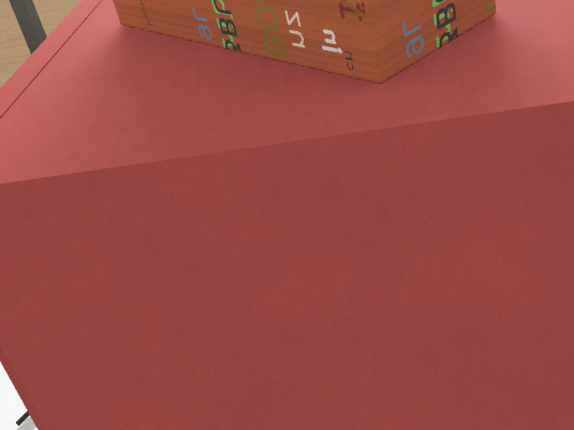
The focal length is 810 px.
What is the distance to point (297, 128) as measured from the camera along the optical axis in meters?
0.236

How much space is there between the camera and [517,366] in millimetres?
268

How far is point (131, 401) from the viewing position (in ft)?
0.969

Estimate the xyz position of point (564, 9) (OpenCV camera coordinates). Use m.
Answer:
(0.092, -0.068, 0.269)

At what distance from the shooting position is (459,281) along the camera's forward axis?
0.251 metres

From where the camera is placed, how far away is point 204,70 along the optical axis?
0.292 m

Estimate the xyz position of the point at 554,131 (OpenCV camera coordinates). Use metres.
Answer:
(0.073, -0.023, 0.220)

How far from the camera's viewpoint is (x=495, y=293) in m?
0.252

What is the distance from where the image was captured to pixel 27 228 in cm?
25.6

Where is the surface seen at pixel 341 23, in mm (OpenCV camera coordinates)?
(17, -58, 248)

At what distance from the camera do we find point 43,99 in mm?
302

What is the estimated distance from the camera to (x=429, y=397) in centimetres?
27.9
